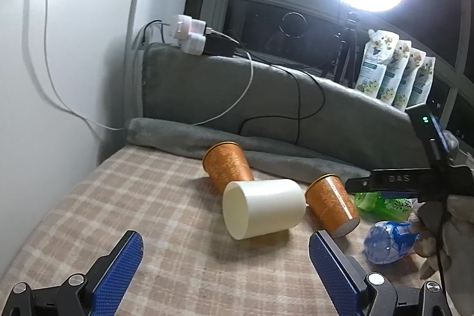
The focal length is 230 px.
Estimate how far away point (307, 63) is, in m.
1.070
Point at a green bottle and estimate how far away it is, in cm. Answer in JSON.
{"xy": [394, 208], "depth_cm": 34.1}
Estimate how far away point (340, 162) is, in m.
0.445
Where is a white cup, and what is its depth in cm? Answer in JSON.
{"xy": [256, 208], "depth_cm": 25.2}
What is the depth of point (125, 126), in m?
0.427
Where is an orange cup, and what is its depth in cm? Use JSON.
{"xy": [327, 198], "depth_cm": 31.5}
